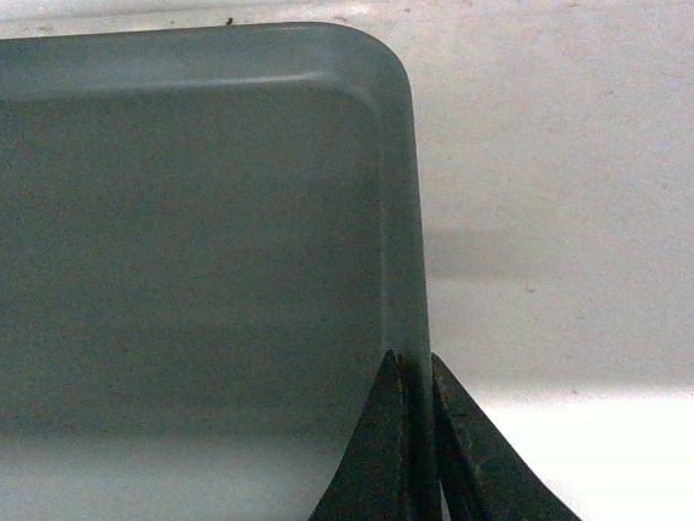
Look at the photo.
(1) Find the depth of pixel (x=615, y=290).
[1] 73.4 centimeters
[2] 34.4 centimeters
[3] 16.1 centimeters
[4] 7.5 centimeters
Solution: 3
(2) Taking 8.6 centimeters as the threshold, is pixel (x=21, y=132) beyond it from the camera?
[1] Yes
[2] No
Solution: 1
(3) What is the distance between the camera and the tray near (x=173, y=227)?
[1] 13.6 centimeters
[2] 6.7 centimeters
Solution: 1
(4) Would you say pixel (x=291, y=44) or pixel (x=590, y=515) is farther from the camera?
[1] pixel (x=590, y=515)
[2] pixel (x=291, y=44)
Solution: 2
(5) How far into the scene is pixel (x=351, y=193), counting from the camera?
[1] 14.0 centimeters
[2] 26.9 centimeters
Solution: 1
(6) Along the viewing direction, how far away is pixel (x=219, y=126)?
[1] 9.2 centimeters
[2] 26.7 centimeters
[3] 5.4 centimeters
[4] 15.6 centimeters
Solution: 4
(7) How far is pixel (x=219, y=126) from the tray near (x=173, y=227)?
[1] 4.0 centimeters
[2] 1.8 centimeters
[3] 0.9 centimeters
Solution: 1
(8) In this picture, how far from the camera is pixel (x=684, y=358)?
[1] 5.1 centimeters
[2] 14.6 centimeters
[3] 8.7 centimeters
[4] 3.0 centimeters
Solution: 2
